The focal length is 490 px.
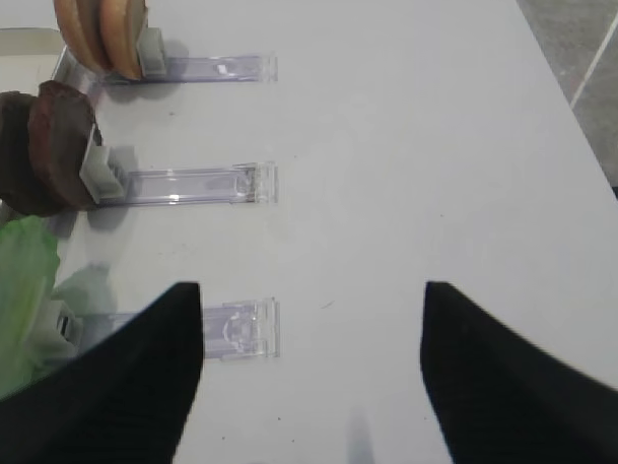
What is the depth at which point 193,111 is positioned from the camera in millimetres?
454

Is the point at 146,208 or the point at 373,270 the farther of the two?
the point at 146,208

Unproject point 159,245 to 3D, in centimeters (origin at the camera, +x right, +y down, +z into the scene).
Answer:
(-11.2, 1.0, 37.5)

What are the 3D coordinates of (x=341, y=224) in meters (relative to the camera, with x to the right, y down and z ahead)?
(0.025, -0.006, 0.383)

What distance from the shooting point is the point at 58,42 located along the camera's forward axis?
489mm

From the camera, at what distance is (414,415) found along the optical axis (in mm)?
306

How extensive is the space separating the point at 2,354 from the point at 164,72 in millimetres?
307

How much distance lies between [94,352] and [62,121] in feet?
0.964

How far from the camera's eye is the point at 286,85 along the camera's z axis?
473 mm

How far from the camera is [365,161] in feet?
1.375

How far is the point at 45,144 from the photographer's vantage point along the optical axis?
31.6 cm

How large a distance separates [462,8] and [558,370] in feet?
1.809

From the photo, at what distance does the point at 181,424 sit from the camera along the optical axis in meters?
0.109

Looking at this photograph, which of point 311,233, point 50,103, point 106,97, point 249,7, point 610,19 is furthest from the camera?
point 610,19

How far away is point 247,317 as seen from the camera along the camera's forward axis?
0.342 metres

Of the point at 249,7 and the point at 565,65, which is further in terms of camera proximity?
the point at 565,65

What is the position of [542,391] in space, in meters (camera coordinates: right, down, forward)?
(0.034, 0.023, 0.073)

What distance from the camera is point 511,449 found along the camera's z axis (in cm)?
7.5

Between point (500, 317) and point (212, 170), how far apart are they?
0.819 ft

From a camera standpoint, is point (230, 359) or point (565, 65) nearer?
point (230, 359)

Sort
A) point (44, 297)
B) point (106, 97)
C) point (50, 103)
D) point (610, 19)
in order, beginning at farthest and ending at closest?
point (610, 19) > point (106, 97) > point (50, 103) > point (44, 297)

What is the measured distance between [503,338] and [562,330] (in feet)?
0.923

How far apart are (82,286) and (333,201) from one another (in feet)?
0.638
